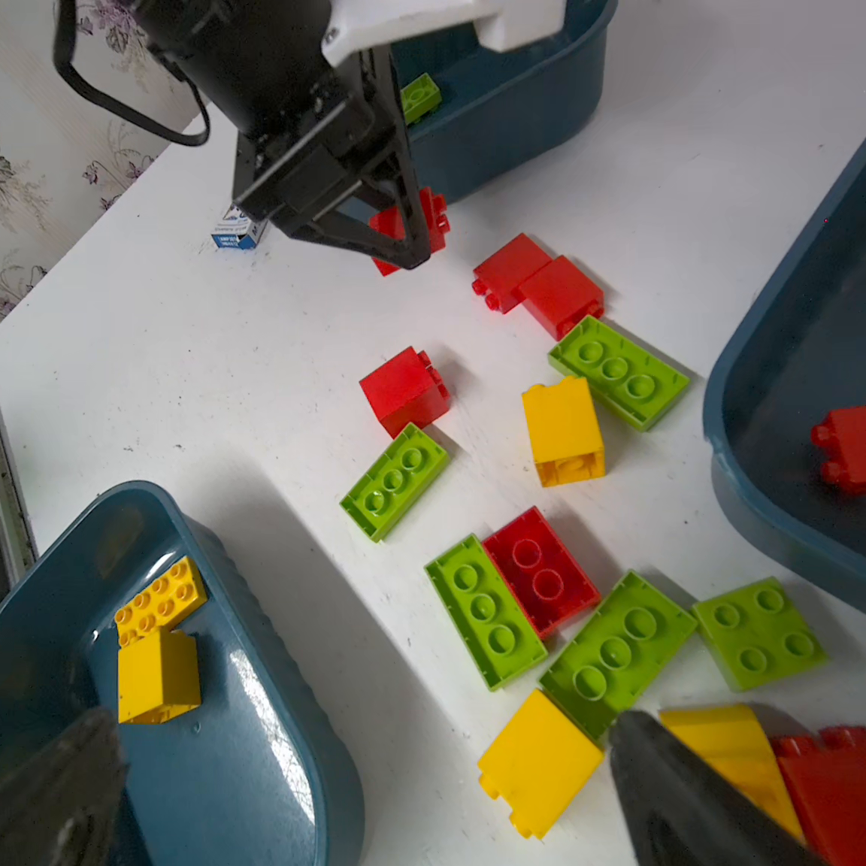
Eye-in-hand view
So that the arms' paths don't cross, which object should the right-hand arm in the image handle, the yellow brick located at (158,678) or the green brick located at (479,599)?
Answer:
the green brick
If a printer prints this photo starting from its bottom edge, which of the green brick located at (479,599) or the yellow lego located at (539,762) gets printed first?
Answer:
the yellow lego
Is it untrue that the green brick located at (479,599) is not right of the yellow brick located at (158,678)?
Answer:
yes
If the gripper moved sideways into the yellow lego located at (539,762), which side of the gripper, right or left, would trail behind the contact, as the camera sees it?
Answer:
left
